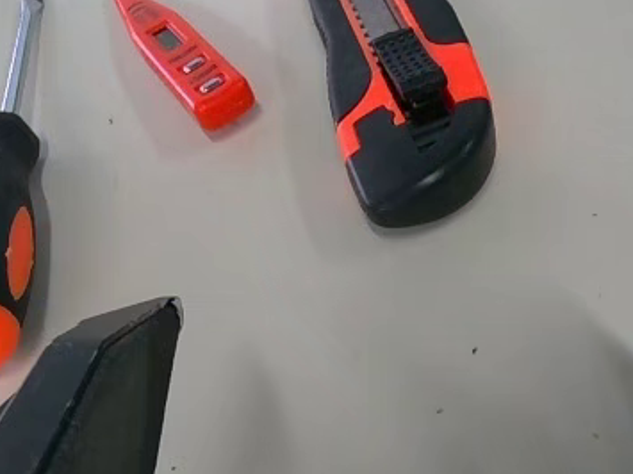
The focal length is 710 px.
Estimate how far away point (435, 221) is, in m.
0.146
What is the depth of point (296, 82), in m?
0.174
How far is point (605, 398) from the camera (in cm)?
10.8
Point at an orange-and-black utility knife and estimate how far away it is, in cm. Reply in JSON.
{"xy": [407, 93], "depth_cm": 14.9}
